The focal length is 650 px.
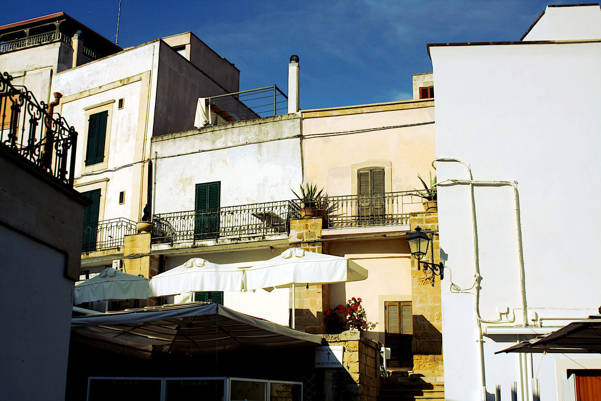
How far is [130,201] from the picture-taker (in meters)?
21.1

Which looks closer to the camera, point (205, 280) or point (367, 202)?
point (205, 280)

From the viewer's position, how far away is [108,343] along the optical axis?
36.8 ft

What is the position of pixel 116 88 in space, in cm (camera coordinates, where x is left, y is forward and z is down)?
(633, 2253, -387)

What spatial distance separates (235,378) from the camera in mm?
8539

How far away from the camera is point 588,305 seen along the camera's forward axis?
34.9 ft

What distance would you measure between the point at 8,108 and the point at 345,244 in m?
14.3

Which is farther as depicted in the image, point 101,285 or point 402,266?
point 402,266

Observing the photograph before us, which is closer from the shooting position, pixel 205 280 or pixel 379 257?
pixel 205 280

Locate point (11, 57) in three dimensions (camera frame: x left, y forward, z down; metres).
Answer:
(11.34, 25.66, -5.60)

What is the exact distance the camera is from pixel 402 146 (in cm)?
1836

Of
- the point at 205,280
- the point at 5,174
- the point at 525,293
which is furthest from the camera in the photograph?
the point at 205,280

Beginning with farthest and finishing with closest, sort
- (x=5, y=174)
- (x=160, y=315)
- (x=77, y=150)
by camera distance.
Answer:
(x=77, y=150) > (x=160, y=315) > (x=5, y=174)

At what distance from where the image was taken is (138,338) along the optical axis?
1138 cm

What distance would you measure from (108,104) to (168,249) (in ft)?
21.0

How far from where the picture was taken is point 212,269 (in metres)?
13.6

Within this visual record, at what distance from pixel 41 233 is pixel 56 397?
5.63 ft

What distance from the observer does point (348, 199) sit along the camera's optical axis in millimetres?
17828

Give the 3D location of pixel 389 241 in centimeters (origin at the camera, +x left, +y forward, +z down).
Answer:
(-234, 1730, 109)

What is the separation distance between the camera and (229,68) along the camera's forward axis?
88.5ft

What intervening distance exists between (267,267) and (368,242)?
5.01 metres

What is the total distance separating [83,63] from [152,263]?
35.8ft

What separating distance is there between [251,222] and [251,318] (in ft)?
30.9
